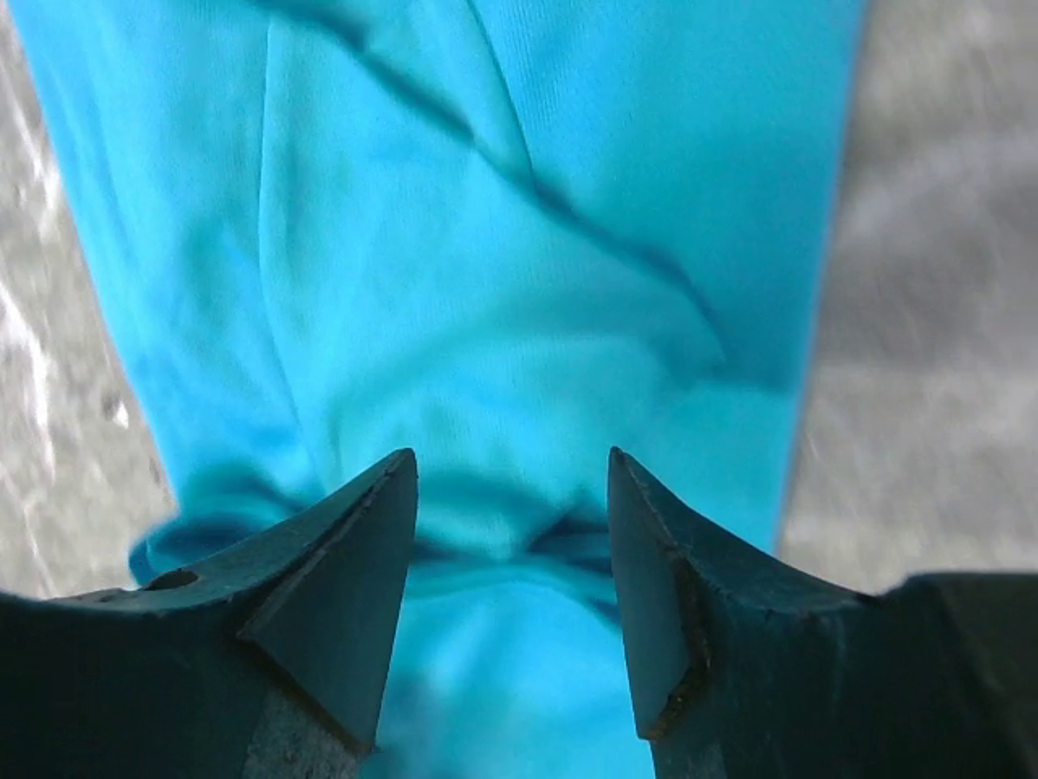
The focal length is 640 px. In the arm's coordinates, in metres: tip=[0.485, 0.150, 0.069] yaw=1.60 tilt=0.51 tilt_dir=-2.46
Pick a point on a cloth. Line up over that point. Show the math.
Cloth: pixel (536, 244)
Going straight down, the gripper lands at: (559, 391)
Error right in the picture: about -0.007 m
Error up in the picture: about 0.041 m
Picture right, in the arm's axes = (cos(yaw), sin(yaw)) = (cos(1.60), sin(1.60)) = (-0.029, 1.000)
Picture up, in the arm's axes = (-sin(yaw), cos(yaw)) = (-1.000, -0.029)
Move = error right * picture right + error up * picture up = -0.007 * (-0.029, 1.000) + 0.041 * (-1.000, -0.029) = (-0.041, -0.008) m
Target = tip + move = (0.485, 0.150) + (-0.041, -0.008) = (0.444, 0.142) m
Distance to move = sqrt((-0.041)^2 + (-0.008)^2) = 0.042 m
Lined up to begin with (within 0.02 m)? 0.042 >= 0.02, so no
